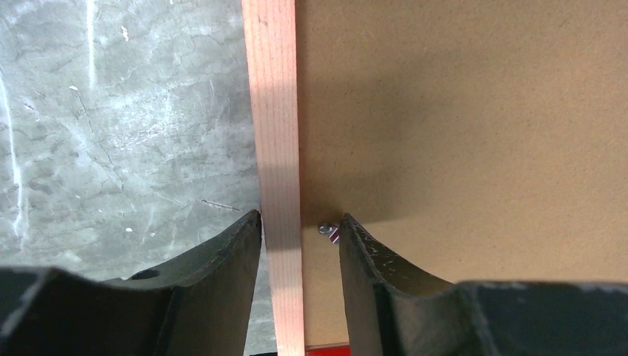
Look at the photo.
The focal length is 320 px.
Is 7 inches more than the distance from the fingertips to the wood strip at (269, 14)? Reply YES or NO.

YES.

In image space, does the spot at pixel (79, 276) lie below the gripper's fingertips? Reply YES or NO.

YES.

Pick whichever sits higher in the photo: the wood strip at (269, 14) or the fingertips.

The wood strip at (269, 14).

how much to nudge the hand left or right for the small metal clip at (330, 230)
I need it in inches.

right 0.6

